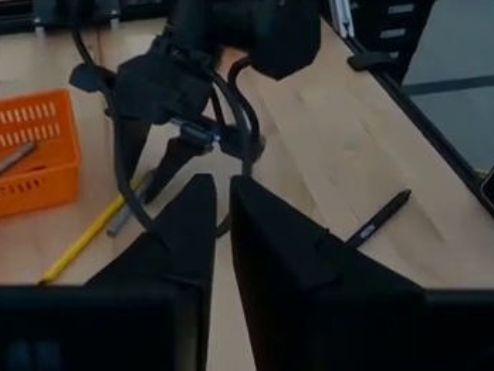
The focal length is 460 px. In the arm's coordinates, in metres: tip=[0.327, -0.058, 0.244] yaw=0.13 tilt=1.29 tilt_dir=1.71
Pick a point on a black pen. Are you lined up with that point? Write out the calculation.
Black pen: at (403, 196)
Spot straight below the gripper: below the image
Error right in the image ~ 0.185 m
Error up in the image ~ 0.227 m
Image right, in the arm's axes = (cos(yaw), sin(yaw)) = (cos(0.13), sin(0.13)) = (0.992, 0.130)
Image up, in the arm's axes = (-sin(yaw), cos(yaw)) = (-0.130, 0.992)
Move = error right * image right + error up * image up = 0.185 * (0.992, 0.130) + 0.227 * (-0.130, 0.992) = (0.154, 0.249) m
Goal = tip + move = (0.327, -0.058) + (0.154, 0.249) = (0.481, 0.191) m
Length of the move = sqrt(0.154**2 + 0.249**2) = 0.293 m
Lined up (within 0.02 m)? 0.293 >= 0.02, so no
